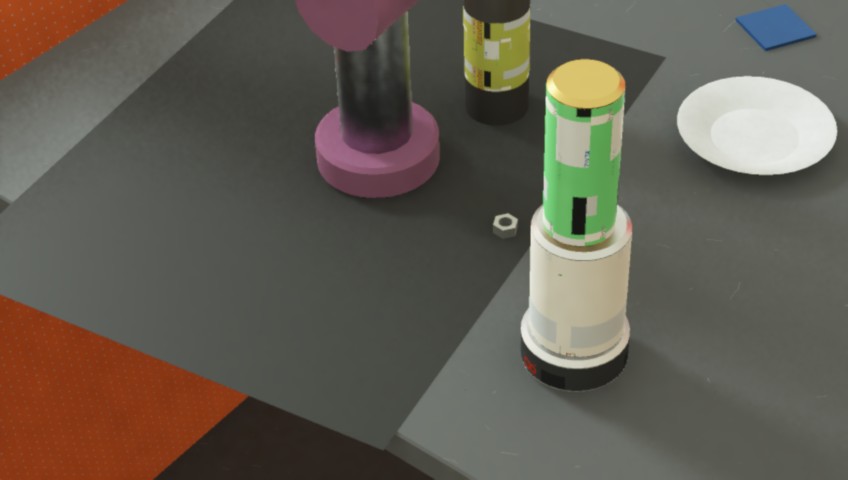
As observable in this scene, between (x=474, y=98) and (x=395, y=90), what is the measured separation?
13.0cm

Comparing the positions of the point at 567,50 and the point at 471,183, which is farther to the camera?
the point at 567,50

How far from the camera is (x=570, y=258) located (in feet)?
3.786

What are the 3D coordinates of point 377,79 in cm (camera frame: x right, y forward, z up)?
(-4.0, 136.1, 13.6)

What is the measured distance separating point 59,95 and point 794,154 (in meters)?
0.698

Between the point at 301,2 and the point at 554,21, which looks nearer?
the point at 301,2

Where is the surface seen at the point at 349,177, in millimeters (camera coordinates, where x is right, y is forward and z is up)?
(-66, 1410, 55)

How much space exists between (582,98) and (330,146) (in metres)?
0.404

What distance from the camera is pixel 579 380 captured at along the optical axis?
4.049 ft

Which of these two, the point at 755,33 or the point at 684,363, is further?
the point at 755,33

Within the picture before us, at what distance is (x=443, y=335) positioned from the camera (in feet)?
4.256

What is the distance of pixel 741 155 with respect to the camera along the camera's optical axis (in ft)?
4.747

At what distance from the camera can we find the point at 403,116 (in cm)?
140.3

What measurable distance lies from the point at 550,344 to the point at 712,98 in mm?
387

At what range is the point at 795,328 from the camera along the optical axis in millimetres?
1291

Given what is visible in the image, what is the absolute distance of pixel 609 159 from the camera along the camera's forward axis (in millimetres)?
1104

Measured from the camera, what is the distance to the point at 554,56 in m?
1.573
